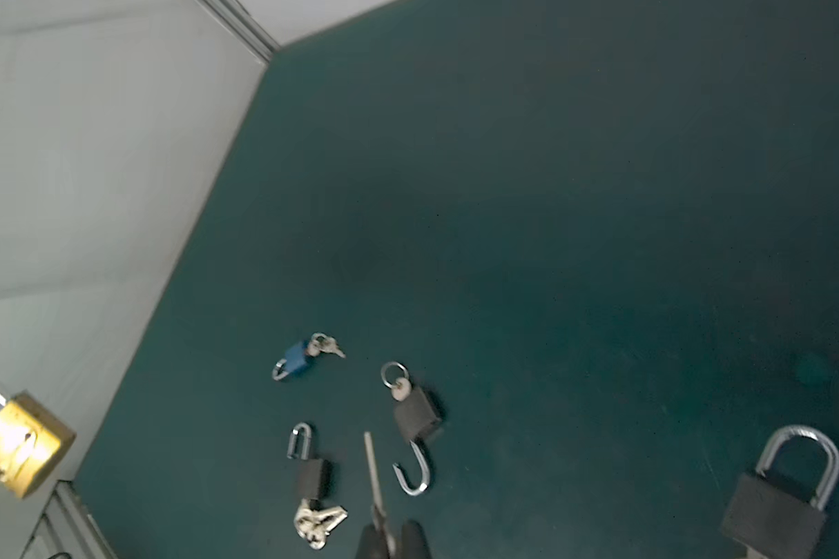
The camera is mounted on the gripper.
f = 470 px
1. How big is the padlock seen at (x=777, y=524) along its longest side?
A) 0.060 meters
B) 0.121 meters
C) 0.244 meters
A
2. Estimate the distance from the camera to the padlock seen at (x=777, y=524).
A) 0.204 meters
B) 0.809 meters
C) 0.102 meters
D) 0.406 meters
A
